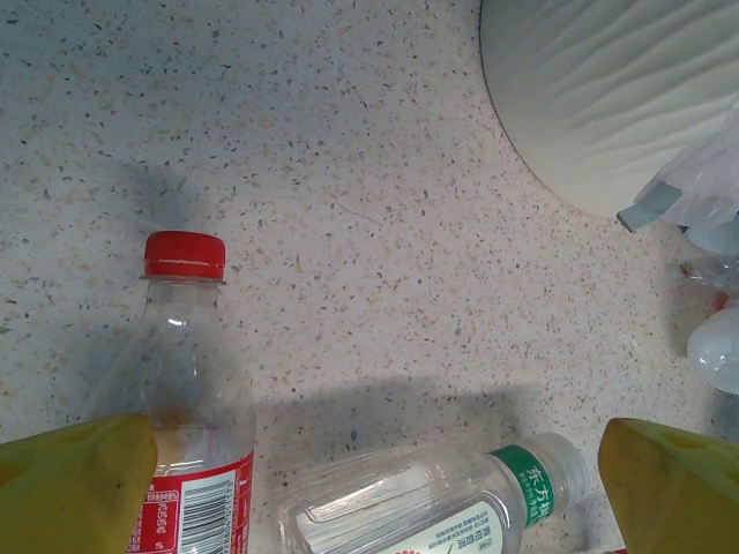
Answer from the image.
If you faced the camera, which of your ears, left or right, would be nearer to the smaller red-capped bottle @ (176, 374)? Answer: right
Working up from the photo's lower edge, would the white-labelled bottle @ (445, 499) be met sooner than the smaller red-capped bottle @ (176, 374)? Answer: yes
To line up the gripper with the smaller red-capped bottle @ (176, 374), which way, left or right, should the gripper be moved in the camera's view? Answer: left
